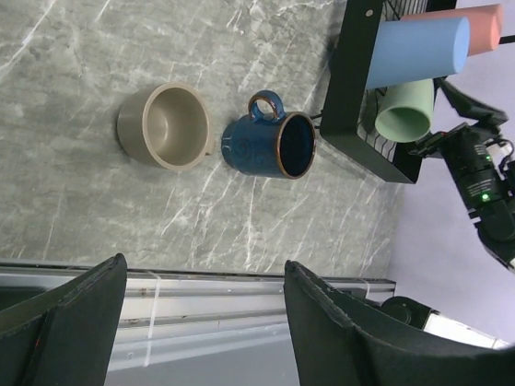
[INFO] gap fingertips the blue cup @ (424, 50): 419mm.
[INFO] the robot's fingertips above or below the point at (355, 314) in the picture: Above.
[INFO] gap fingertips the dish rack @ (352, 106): 362mm.
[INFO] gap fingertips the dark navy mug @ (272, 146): 206mm.
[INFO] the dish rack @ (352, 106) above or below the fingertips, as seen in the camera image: Above.
